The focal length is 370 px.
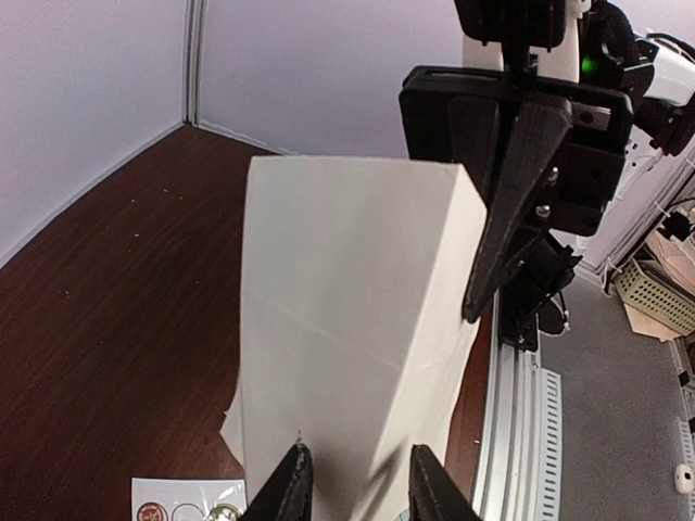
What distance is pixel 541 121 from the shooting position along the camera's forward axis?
0.11m

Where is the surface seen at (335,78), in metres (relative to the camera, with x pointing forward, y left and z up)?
(0.620, 0.042, 0.360)

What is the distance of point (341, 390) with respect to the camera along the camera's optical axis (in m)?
0.09

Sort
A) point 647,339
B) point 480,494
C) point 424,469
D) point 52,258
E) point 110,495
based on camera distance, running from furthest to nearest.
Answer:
point 647,339
point 52,258
point 480,494
point 110,495
point 424,469

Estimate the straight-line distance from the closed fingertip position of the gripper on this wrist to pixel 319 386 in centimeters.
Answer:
2.5

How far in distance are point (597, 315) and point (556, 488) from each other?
0.38 metres

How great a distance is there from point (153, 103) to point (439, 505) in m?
0.81

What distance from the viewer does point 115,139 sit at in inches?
21.85

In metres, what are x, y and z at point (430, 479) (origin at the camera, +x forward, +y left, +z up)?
(0.073, -0.017, -0.047)

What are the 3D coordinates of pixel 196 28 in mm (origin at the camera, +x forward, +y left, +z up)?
(595, 335, 504)

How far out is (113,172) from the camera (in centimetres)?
55.2

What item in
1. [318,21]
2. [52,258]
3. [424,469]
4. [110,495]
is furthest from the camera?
[318,21]

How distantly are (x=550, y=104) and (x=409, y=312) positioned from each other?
0.314 ft

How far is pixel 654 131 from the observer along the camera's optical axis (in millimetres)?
323

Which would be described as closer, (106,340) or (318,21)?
(106,340)

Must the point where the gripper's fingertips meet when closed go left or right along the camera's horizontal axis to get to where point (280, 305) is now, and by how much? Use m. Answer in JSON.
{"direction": "left", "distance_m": 0.023}

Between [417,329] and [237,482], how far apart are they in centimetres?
32.2

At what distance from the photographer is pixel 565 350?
52.7 centimetres

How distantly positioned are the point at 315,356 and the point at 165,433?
320mm

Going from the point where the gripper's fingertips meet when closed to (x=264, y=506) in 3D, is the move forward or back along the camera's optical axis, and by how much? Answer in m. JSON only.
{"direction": "back", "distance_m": 0.031}

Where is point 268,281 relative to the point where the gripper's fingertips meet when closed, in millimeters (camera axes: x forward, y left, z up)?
(12, 27, 50)

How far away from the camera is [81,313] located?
1.207ft

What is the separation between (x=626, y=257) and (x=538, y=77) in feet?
2.40

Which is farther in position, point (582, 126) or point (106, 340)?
point (106, 340)

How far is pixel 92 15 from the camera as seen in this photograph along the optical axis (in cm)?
36.7

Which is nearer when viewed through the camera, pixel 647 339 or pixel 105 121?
pixel 105 121

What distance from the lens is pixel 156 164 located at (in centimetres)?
59.3
